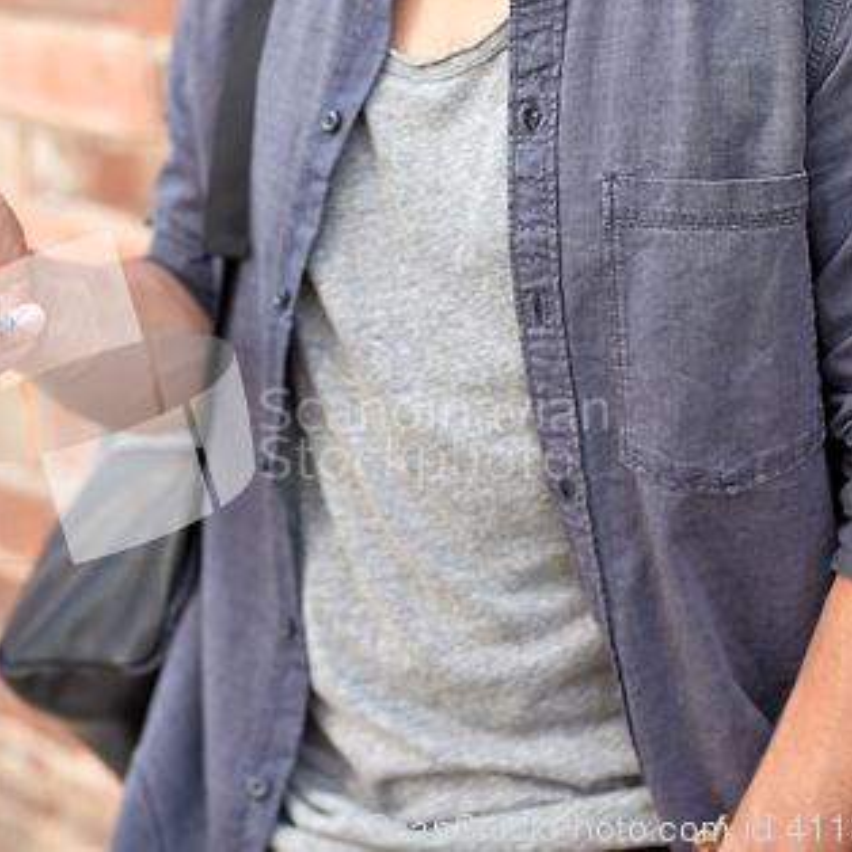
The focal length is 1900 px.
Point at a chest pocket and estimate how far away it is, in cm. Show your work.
Pixel: (712, 329)
Endpoints: (698, 180), (728, 492)
Apparent span = sqrt((728 - 698)**2 + (492 - 180)**2) = 313 px
Actual span ~ 13.9 cm
Depth = focal length * actual span / apparent span = 1900 * 13.9 / 313 = 84.4 cm
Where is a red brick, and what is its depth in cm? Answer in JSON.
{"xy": [63, 74], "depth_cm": 131.2}
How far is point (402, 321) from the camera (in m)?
0.94
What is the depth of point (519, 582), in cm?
96.0
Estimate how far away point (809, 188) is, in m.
0.83
